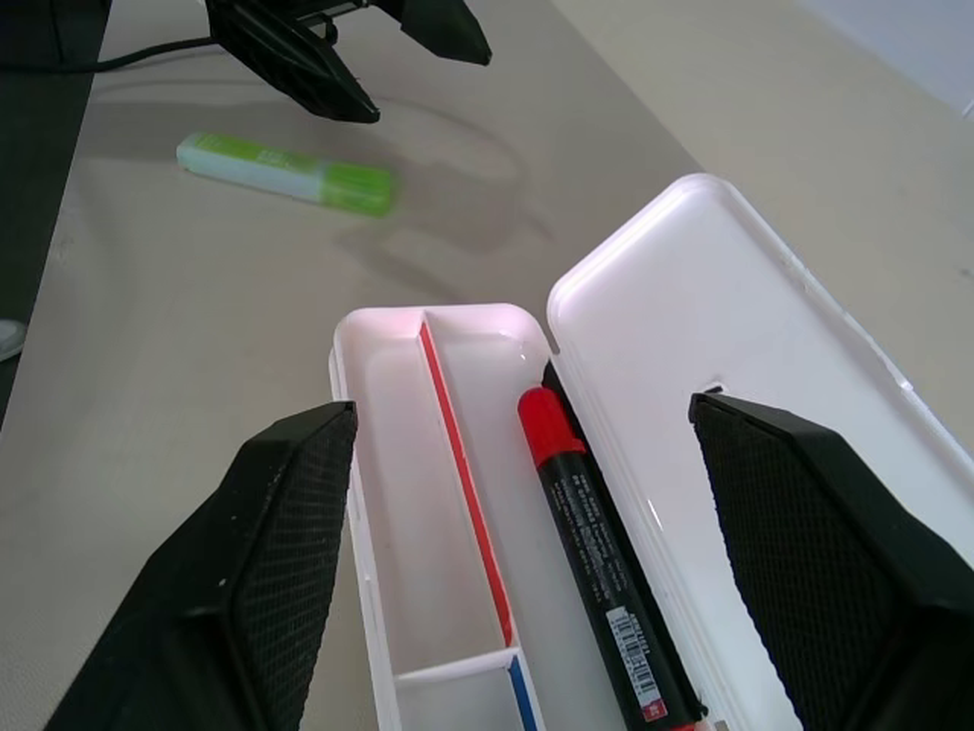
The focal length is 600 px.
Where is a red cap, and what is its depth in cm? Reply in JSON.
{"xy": [545, 425], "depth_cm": 23.2}
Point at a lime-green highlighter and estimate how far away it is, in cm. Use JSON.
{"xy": [356, 189], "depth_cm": 31.9}
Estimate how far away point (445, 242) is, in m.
0.319
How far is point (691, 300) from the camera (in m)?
0.220
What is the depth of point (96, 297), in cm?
25.5
